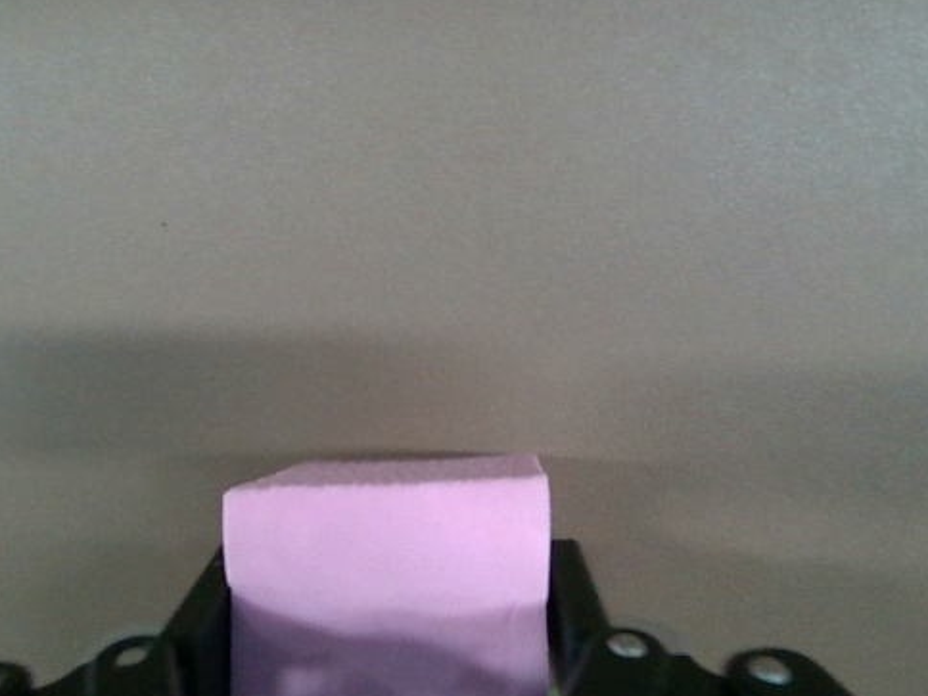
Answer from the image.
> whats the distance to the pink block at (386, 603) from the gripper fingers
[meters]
My estimate: 0.041 meters.
